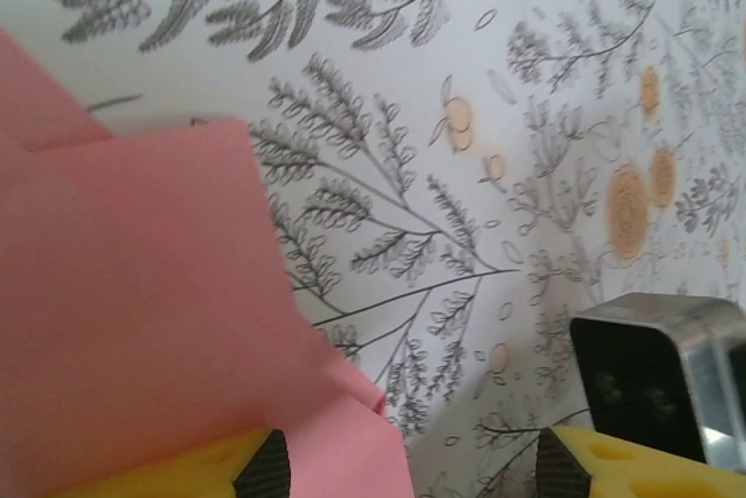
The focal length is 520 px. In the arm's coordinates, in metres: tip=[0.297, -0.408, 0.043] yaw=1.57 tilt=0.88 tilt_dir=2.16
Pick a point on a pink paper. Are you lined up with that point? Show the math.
Pink paper: at (131, 286)
Where the gripper would land if lowered vertically: (342, 425)
Offset right in the picture ≈ -0.040 m
Offset up in the picture ≈ 0.031 m
Picture right, in the arm's axes = (cos(yaw), sin(yaw)) = (cos(1.57), sin(1.57)) = (0.001, 1.000)
Picture up, in the arm's axes = (-sin(yaw), cos(yaw)) = (-1.000, 0.001)
Move = offset right × picture right + offset up × picture up = -0.040 × (0.001, 1.000) + 0.031 × (-1.000, 0.001) = (-0.031, -0.040) m
Goal = tip + move = (0.297, -0.408) + (-0.031, -0.040) = (0.266, -0.448) m
Distance to move = √((-0.031)² + (-0.040)²) = 0.051 m
Lined up (within 0.02 m)? 0.051 ≥ 0.02, so no
